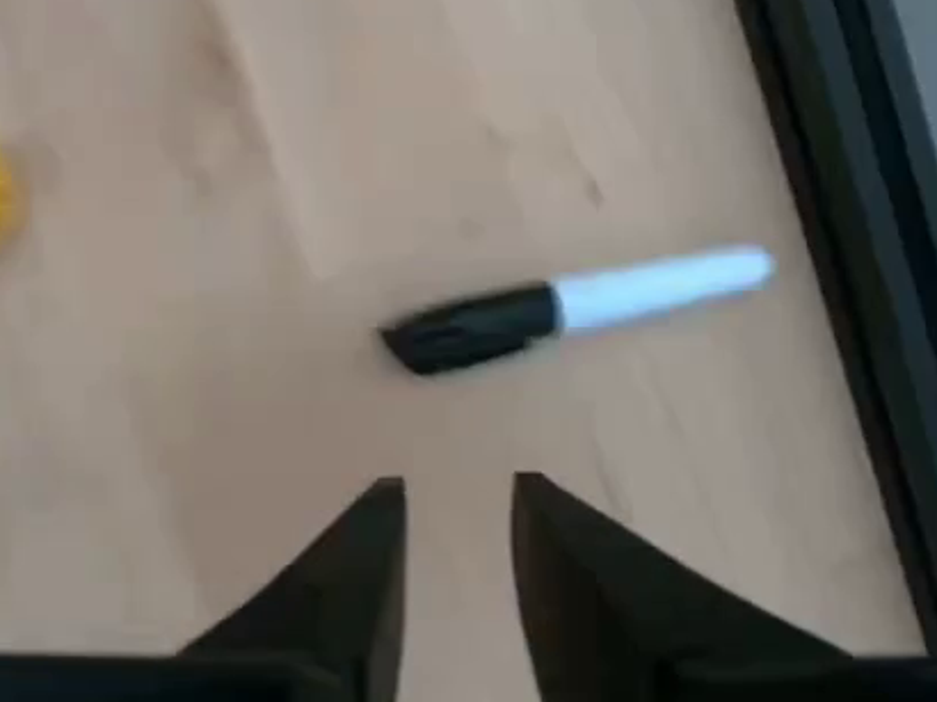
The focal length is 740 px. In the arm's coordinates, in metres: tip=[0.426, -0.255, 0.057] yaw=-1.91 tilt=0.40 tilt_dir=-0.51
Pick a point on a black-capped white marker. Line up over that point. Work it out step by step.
Black-capped white marker: pixel (476, 328)
Going straight down, the gripper lands at: (415, 471)
Gap right in the picture ≈ 0.011 m
Gap up in the picture ≈ 0.031 m
Picture right, in the arm's axes = (cos(yaw), sin(yaw)) = (cos(-1.91), sin(-1.91)) = (-0.333, -0.943)
Picture up, in the arm's axes = (-sin(yaw), cos(yaw)) = (0.943, -0.333)
Move = gap right × picture right + gap up × picture up = 0.011 × (-0.333, -0.943) + 0.031 × (0.943, -0.333) = (0.026, -0.021) m
New position = tip + move = (0.426, -0.255) + (0.026, -0.021) = (0.452, -0.276) m
Length of the move = √(0.026² + (-0.021)²) = 0.033 m
Lined up before moving (within 0.02 m)? 0.033 ≥ 0.02, so no
